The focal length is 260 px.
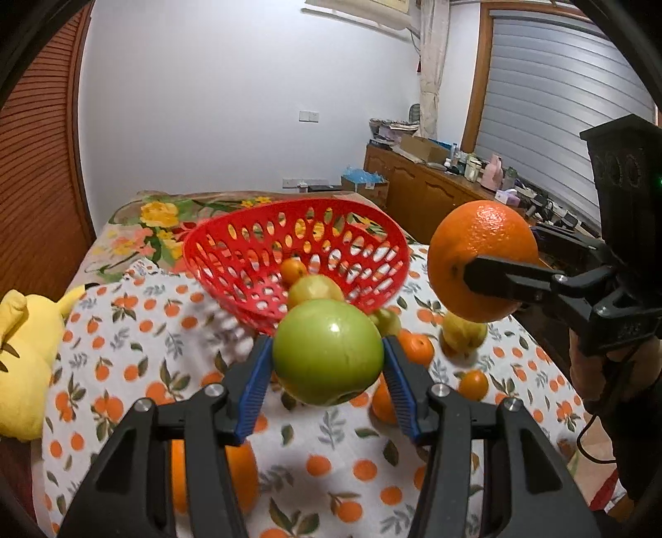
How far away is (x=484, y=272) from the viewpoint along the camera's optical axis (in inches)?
4.06

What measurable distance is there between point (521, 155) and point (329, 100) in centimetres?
156.4

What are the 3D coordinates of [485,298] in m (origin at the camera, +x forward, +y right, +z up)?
(0.113, 0.081, -0.012)

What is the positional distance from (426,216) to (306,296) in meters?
1.605

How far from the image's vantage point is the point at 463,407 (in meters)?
0.066

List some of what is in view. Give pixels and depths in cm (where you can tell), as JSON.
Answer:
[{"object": "red perforated basket", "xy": [232, 253], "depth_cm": 31.3}, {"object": "yellow plush toy", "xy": [21, 364]}, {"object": "orange-print cloth", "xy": [124, 331], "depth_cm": 23.5}, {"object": "wooden cabinet", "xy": [430, 190], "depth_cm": 155.6}, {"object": "yellow fruit", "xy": [464, 335], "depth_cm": 25.6}, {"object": "yellow-green fruit", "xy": [315, 290], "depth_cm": 25.7}]

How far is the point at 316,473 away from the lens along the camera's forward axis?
6.37 inches

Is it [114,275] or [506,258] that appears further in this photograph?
[114,275]

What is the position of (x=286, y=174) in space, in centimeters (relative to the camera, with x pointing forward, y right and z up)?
(207.0, -36.8, 87.3)

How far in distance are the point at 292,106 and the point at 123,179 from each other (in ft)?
4.989

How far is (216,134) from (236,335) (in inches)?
76.22

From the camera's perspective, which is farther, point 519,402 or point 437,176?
point 437,176

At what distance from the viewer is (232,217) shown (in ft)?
1.037

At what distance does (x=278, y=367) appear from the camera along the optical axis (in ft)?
0.328

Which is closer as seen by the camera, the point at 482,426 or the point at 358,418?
the point at 482,426

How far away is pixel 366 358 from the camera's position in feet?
0.321

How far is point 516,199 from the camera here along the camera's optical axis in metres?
1.139

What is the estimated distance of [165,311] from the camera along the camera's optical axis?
0.276m
